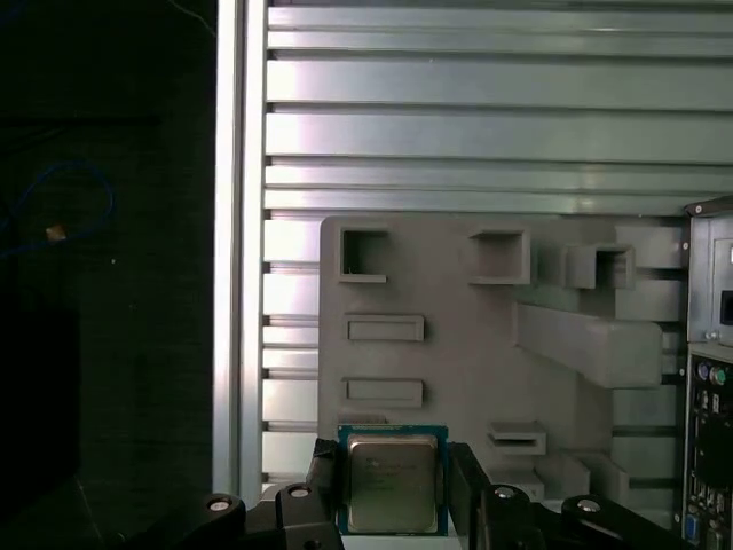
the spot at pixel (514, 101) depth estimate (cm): 33.6
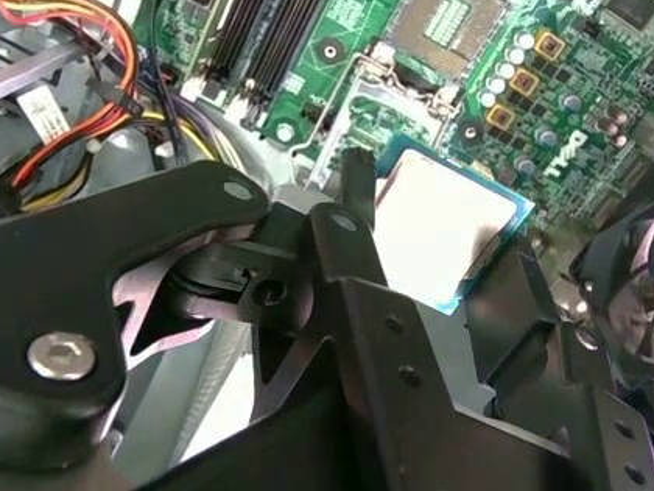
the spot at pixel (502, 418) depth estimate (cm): 11.9
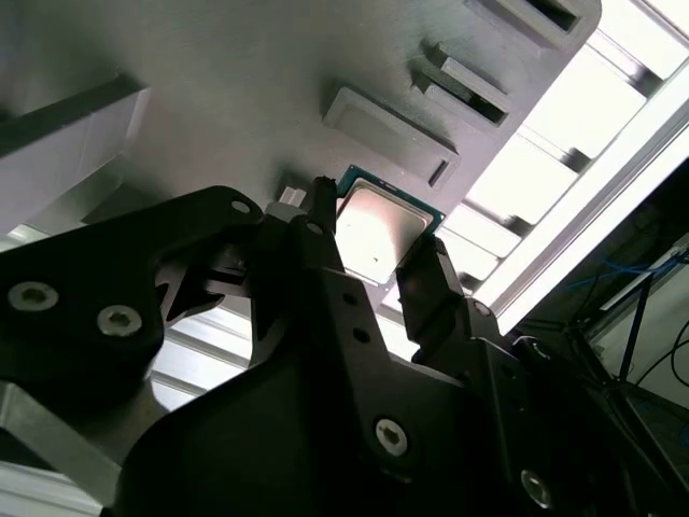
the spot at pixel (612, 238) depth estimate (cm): 119.6
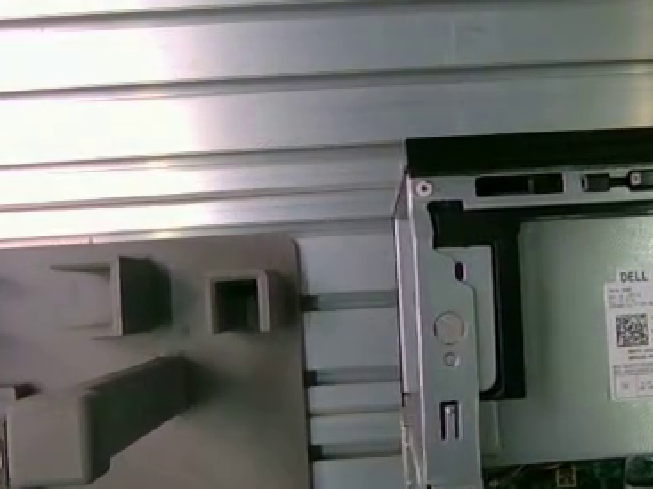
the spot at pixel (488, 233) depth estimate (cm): 20.7
